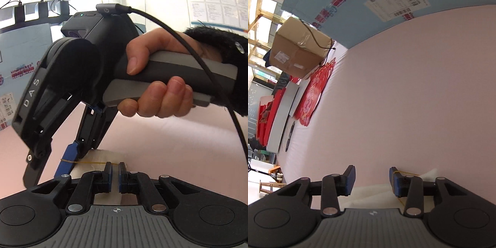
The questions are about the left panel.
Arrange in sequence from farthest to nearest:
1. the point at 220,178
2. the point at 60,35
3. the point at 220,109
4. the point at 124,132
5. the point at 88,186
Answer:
the point at 60,35, the point at 220,109, the point at 124,132, the point at 220,178, the point at 88,186

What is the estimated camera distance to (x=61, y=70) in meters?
0.081

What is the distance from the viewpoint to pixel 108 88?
0.387 feet

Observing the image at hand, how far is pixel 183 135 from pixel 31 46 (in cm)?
46.3

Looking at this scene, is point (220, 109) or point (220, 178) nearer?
point (220, 178)

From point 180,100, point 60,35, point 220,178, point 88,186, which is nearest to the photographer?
point 88,186

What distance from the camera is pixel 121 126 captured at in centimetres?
26.9

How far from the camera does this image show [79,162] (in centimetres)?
15.4

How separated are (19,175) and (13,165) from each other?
3.6cm

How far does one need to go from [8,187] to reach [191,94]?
0.254 m

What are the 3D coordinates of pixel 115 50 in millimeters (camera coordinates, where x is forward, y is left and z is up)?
(105, 6, 60)

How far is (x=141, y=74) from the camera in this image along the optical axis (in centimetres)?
10.7

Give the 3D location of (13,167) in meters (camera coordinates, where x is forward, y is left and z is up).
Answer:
(0.181, 0.189, -0.073)

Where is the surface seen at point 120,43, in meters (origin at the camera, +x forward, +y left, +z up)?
(0.106, 0.002, 0.068)

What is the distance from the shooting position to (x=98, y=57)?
0.099 metres

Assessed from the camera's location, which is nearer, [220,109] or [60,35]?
[220,109]

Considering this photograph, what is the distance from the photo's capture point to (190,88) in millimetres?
96

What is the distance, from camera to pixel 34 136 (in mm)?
90

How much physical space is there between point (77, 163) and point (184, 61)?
0.490 feet

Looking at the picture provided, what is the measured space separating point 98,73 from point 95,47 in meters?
0.022

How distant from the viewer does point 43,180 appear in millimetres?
161

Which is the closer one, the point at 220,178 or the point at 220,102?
the point at 220,102
